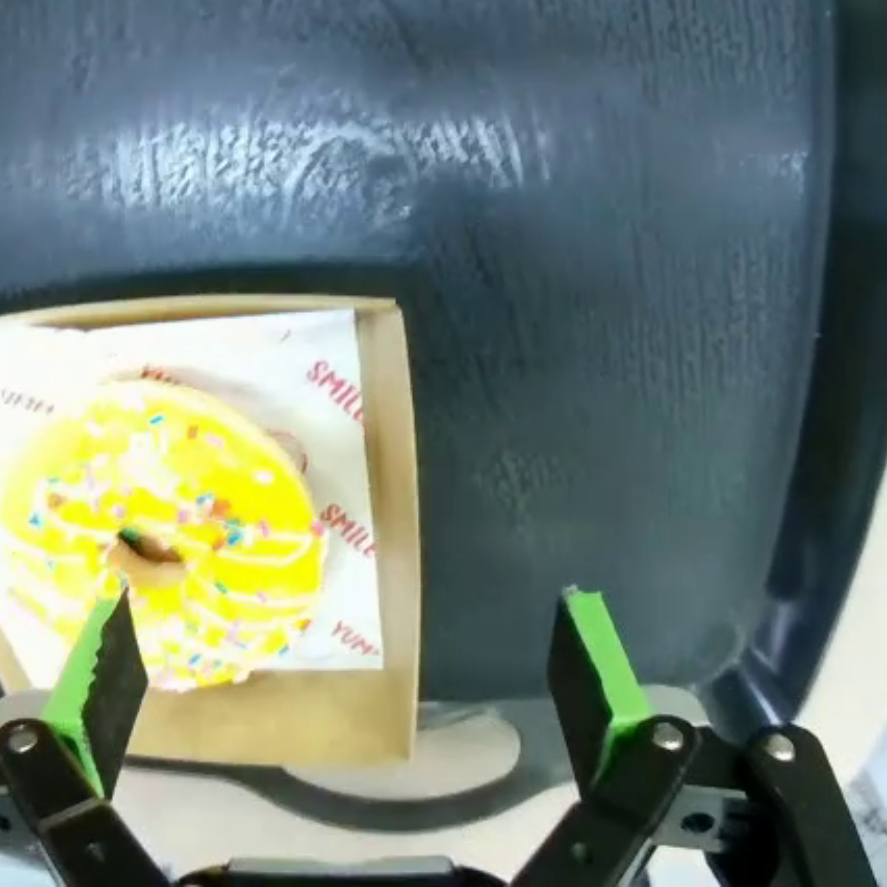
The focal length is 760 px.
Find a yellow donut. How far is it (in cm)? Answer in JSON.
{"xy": [173, 536], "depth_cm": 18.1}
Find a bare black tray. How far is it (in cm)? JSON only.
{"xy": [496, 200], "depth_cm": 18.3}
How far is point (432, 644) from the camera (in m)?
0.234
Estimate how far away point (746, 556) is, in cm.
21.8
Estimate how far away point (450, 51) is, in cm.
16.9
